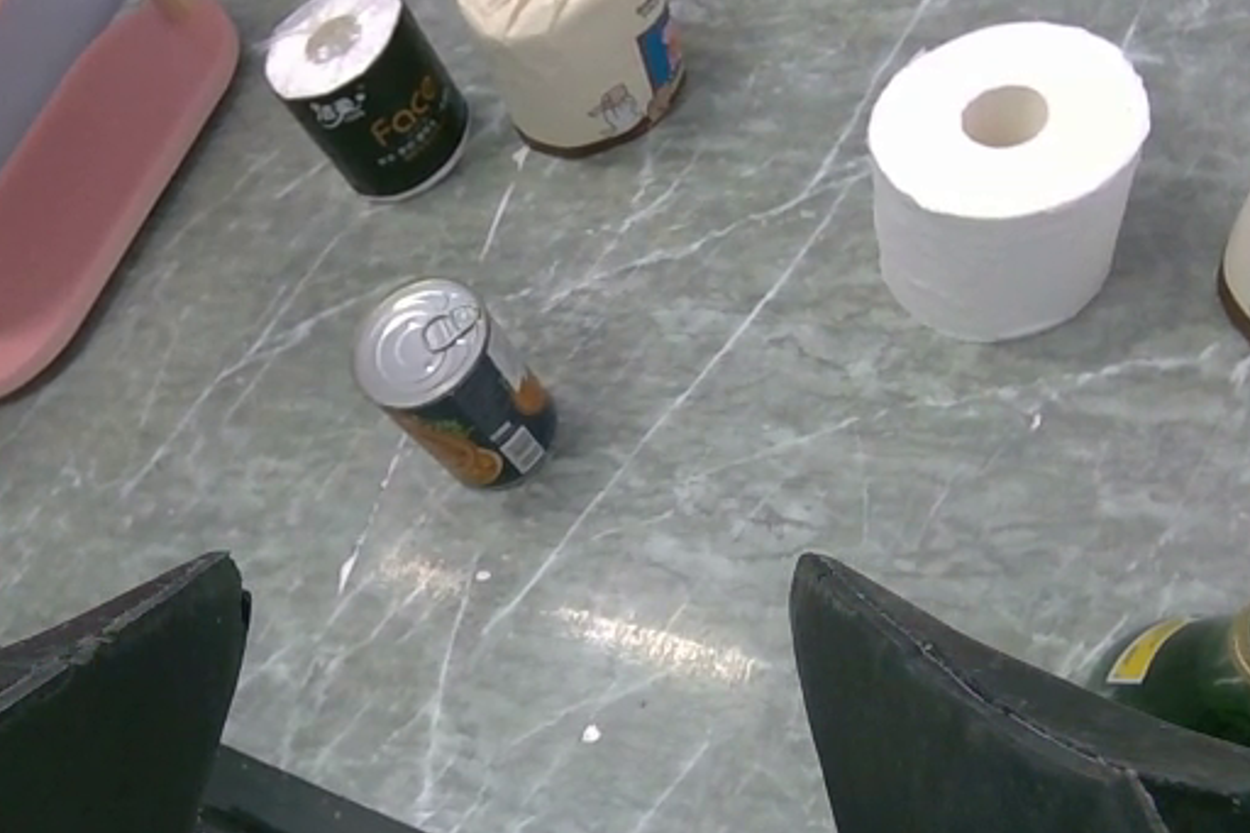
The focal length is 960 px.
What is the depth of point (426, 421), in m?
0.470
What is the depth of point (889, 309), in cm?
51.2
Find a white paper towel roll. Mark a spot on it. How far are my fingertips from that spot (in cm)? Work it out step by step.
Where the fingertips would meet: pixel (513, 578), depth ≈ 14.9 cm
White paper towel roll: pixel (1004, 140), depth ≈ 43.9 cm
Forward = object depth − fingertip depth = 43.9 − 14.9 = 29.0 cm
Right of the fingertips ≈ 21.6 cm
Down from the fingertips ≈ -16.5 cm
Total distance = √(forward² + right² + down²) = √(29.0² + 21.6² + (-16.5)²) = 39.7 cm
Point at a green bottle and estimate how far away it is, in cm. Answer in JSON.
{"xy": [1226, 677], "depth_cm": 26.0}
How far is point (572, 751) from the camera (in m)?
0.474
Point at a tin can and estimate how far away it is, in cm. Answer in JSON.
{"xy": [440, 365], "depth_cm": 46.4}
